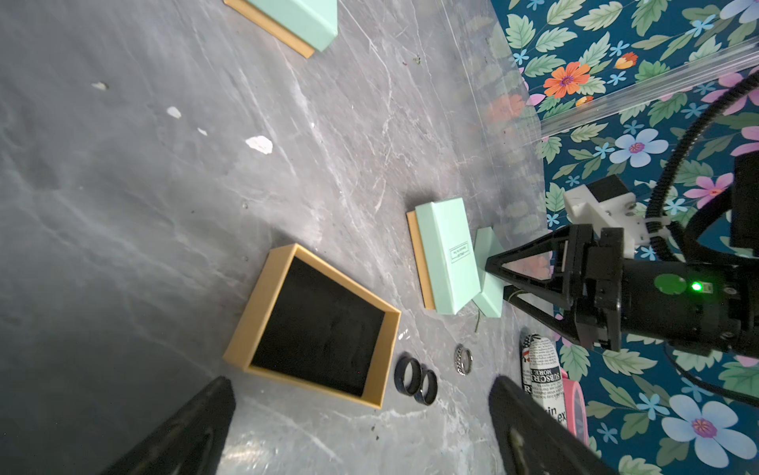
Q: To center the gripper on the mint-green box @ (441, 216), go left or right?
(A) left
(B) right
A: (B)
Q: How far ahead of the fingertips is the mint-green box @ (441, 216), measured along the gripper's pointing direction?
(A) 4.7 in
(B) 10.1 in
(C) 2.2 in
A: (A)
